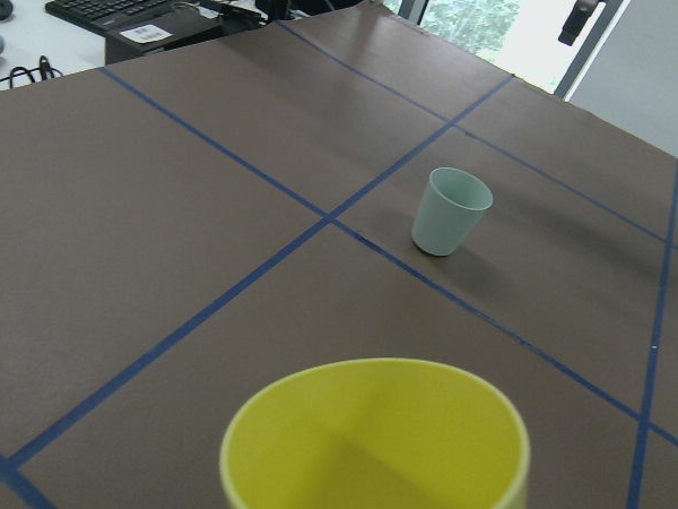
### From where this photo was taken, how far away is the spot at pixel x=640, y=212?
87.7 cm

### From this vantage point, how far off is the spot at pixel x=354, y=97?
87.8 cm

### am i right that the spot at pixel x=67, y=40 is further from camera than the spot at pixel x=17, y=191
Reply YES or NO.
YES

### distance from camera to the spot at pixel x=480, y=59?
122.0 cm

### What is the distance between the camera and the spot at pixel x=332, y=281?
54.8 cm

